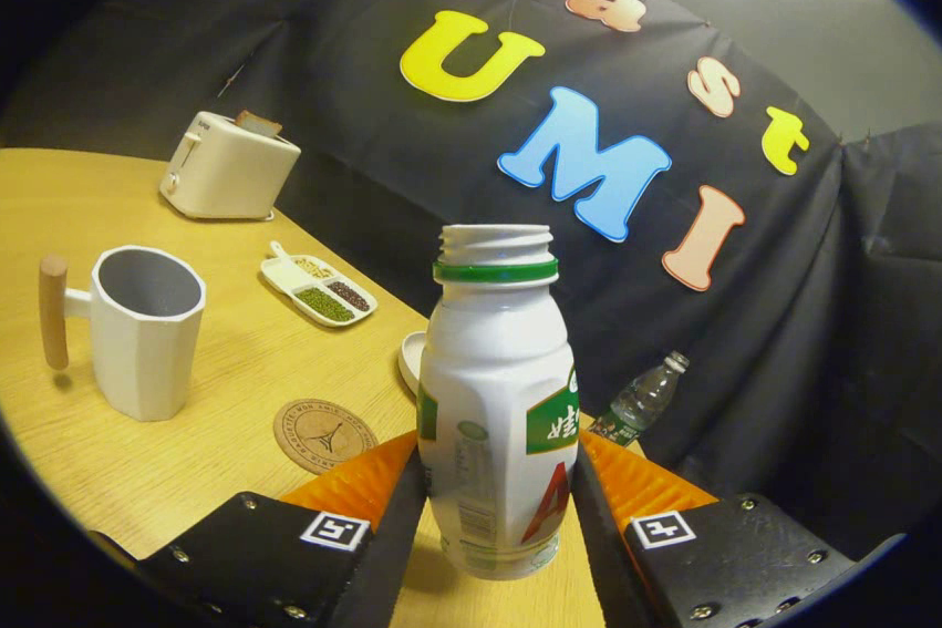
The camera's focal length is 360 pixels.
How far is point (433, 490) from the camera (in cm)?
11.4
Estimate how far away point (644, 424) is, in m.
0.38
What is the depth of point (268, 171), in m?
0.54
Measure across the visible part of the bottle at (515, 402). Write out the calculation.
Real size ≈ 5.1 cm
Endpoints: (418, 402), (578, 402)
Size in pixels = 578 - 418 = 160 px
